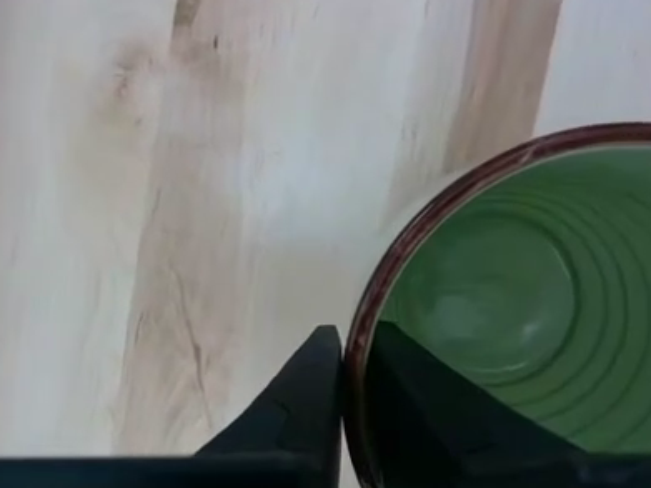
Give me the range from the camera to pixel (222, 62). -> Approximately 193 millimeters.
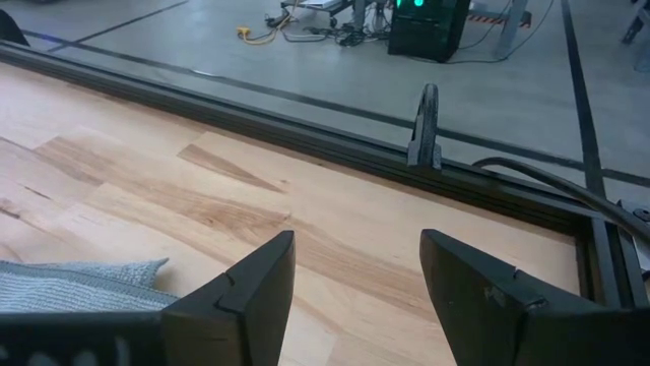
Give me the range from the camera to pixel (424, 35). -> Approximately 2338 millimeters.
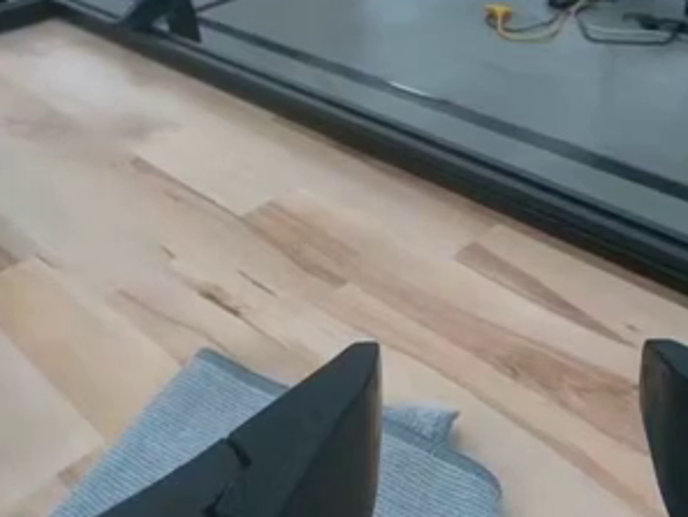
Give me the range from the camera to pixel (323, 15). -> Approximately 3215 millimeters.
